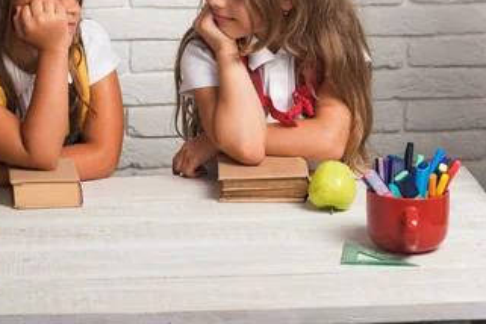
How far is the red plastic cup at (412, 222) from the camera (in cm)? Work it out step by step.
Opposite edges: (366, 221), (449, 221)
True span ~ 12.4 cm
Span in pixels = 449 - 366 = 83 px
Focal length ~ 2250 px
Distance = focal length * true span / span in pixels = 2250 * 12.4 / 83 = 336.1 cm
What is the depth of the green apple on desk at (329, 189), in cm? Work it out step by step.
Opposite edges: (332, 160), (332, 211)
True span ~ 8.1 cm
Span in pixels = 211 - 160 = 51 px
Distance = focal length * true span / span in pixels = 2250 * 8.1 / 51 = 357.4 cm
